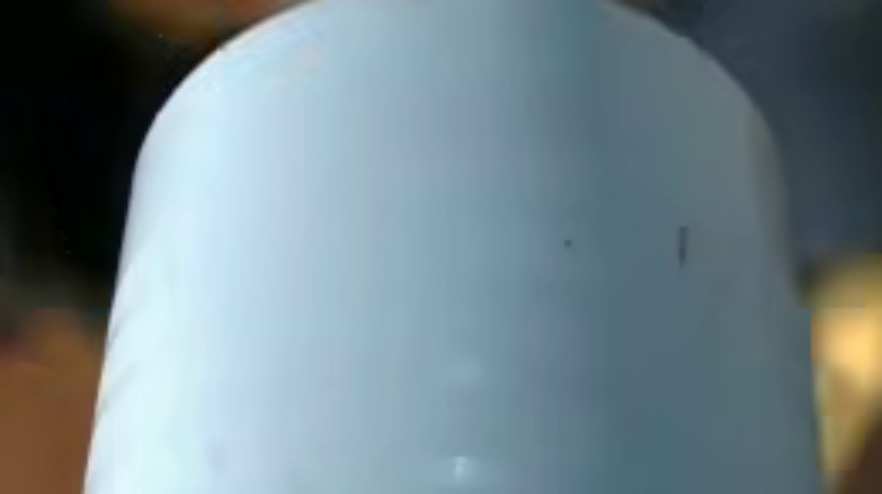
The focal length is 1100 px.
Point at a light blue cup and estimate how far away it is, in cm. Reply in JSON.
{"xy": [451, 336], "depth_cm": 8.1}
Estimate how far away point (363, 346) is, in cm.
8.1
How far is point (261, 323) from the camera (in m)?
0.085
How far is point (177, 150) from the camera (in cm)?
10.0
